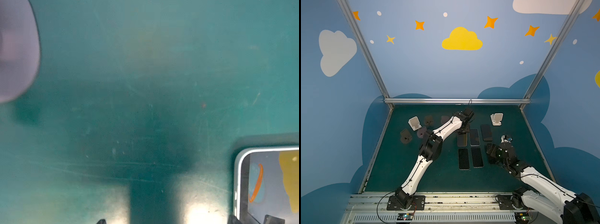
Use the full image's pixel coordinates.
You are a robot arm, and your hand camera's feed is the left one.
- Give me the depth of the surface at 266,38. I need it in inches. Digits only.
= 4.7
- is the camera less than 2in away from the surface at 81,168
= nope
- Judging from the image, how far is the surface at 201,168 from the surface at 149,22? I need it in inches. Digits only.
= 4.2
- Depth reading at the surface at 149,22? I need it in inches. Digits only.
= 4.8
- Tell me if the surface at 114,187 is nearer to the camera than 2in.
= nope
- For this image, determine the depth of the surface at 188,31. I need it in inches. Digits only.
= 4.7
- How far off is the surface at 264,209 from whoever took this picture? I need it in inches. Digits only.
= 4.3
